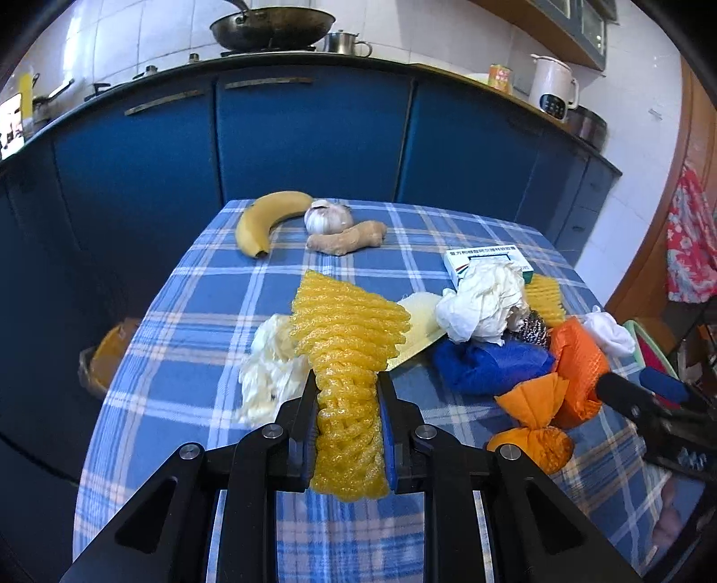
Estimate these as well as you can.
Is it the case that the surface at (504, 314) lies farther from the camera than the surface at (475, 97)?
No.
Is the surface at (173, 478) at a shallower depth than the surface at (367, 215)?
Yes.
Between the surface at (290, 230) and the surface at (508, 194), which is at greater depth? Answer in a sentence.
The surface at (508, 194) is more distant.
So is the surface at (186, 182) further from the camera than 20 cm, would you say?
Yes.
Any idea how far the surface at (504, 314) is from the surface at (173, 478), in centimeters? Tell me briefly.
About 17.9 cm, straight-line.
